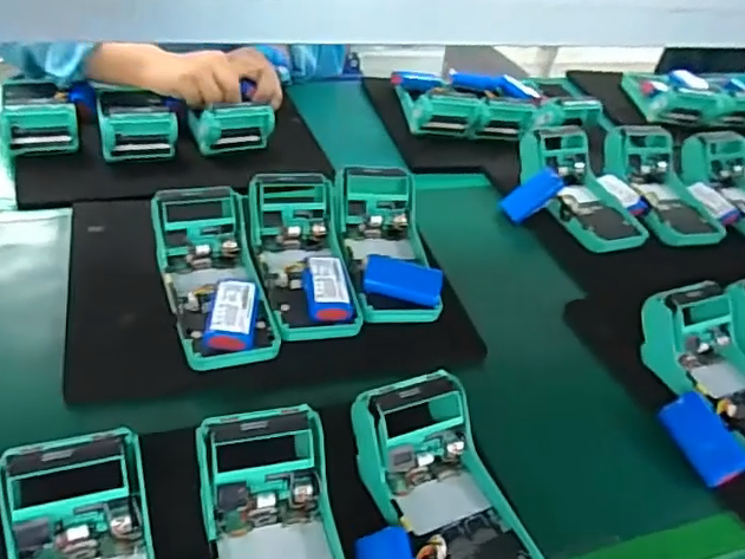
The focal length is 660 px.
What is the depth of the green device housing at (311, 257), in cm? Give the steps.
Edges: (279, 173), (320, 340)
Real span ≈ 15.1 cm
Span in pixels = √((320 - 279)² + (340 - 173)²) = 172 px
Distance from the camera = focal length · real span / span in pixels = 660 · 15.1 / 172 = 57.9 cm
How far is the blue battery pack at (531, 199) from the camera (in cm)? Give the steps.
Edges: (506, 217), (558, 173)
Real span ≈ 7.7 cm
Span in pixels = √((558 - 506)² + (217 - 173)²) = 68 px
Distance from the camera = focal length · real span / span in pixels = 660 · 7.7 / 68 = 74.7 cm
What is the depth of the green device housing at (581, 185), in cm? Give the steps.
Edges: (535, 129), (613, 252)
Real span ≈ 16.6 cm
Span in pixels = √((613 - 535)² + (252 - 129)²) = 146 px
Distance from the camera = focal length · real span / span in pixels = 660 · 16.6 / 146 = 75.0 cm
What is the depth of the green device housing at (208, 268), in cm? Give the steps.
Edges: (188, 187), (239, 366)
Real span ≈ 15.4 cm
Span in pixels = √((239 - 188)² + (366 - 187)²) = 186 px
Distance from the camera = focal length · real span / span in pixels = 660 · 15.4 / 186 = 54.6 cm
